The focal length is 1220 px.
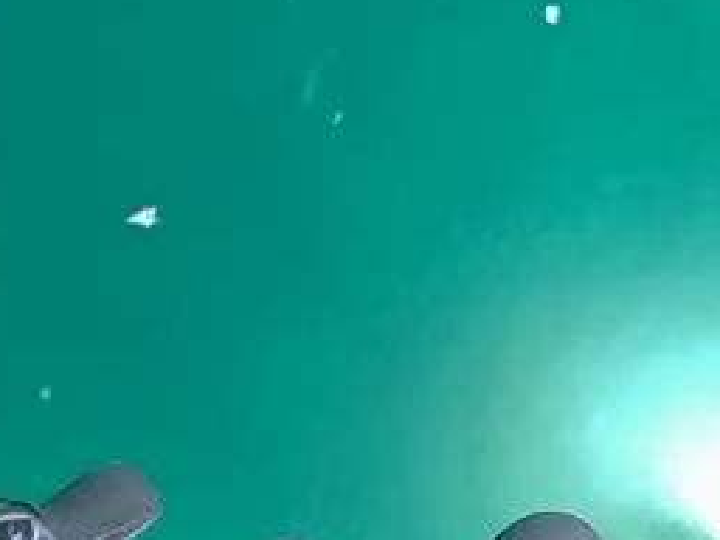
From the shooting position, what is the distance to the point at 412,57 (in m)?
0.246

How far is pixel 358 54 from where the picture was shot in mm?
238

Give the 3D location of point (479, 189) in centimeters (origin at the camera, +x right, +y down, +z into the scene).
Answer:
(2.6, -1.8, 26.9)

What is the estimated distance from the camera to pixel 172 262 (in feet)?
0.754

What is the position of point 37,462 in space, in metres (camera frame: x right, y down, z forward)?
(-0.062, 0.037, 0.228)

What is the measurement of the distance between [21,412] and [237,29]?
81 millimetres

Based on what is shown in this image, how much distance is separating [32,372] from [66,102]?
51 millimetres

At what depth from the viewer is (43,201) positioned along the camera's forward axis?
21.0cm

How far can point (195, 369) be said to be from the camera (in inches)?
9.53

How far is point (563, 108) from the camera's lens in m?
0.276

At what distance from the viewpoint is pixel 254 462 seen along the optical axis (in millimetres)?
259

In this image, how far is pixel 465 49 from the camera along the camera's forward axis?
253mm

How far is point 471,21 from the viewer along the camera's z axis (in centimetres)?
25.2

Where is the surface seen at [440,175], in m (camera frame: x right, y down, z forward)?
(0.017, -0.020, 0.261)

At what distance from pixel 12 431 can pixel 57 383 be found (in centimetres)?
1.2
